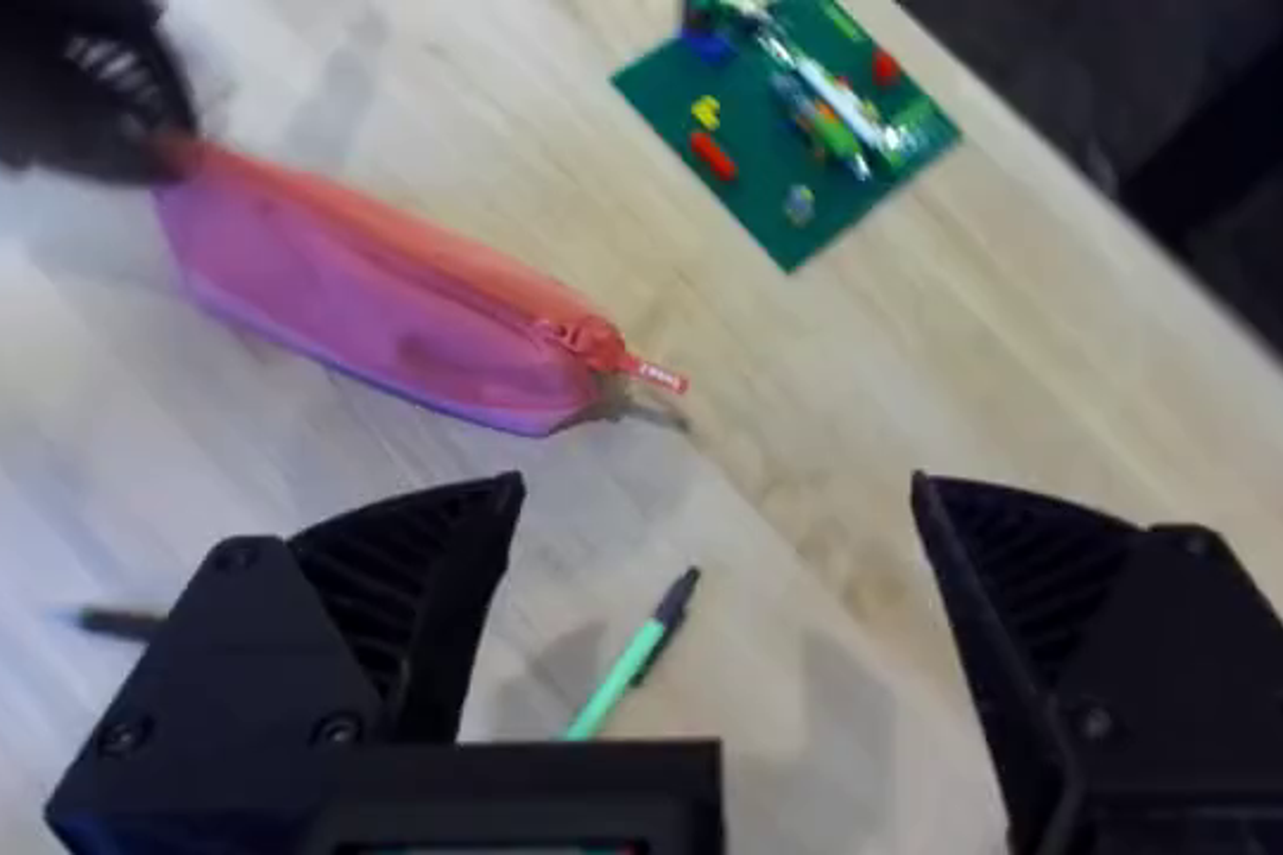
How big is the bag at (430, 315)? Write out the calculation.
True size ≈ 21.6 cm
Edges: (158, 202), (601, 386)
Apparent size = √((601 − 158)² + (386 − 202)²) = 480 px
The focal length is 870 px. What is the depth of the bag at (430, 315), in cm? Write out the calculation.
Distance from the camera = focal length × true size / apparent size = 870 × 21.6 / 480 = 39.1 cm
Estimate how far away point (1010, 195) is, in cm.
55.0
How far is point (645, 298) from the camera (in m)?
0.487
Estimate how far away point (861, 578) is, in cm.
46.1
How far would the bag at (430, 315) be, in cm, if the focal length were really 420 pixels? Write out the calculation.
Distance from the camera = focal length × true size / apparent size = 420 × 21.6 / 480 = 18.9 cm
